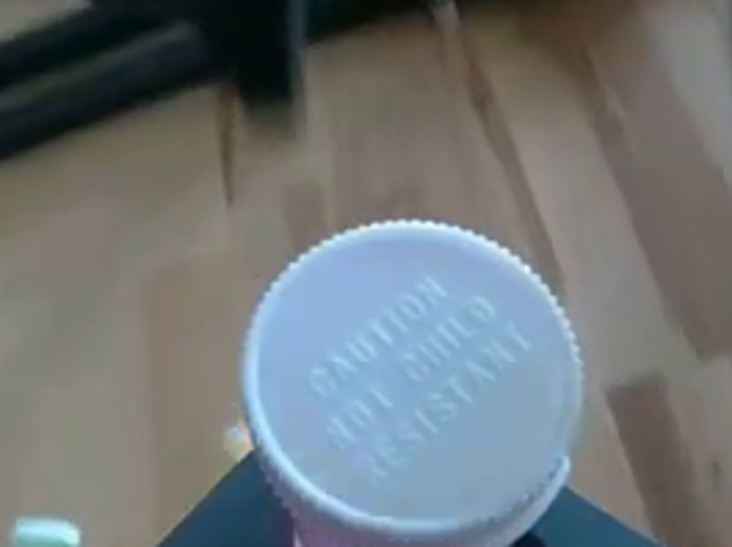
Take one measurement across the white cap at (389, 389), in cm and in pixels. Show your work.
True size ~ 2.5 cm
Edge pixels: (243, 385), (577, 396)
Size in pixels = sqrt((577 - 243)**2 + (396 - 385)**2) = 334 px
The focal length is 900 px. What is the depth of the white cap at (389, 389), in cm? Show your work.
Distance = focal length * true size / size in pixels = 900 * 2.5 / 334 = 6.7 cm
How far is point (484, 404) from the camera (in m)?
0.066
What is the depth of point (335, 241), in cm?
7.3
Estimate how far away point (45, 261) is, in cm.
43.9
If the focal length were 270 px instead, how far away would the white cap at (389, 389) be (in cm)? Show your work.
Distance = focal length * true size / size in pixels = 270 * 2.5 / 334 = 2.0 cm
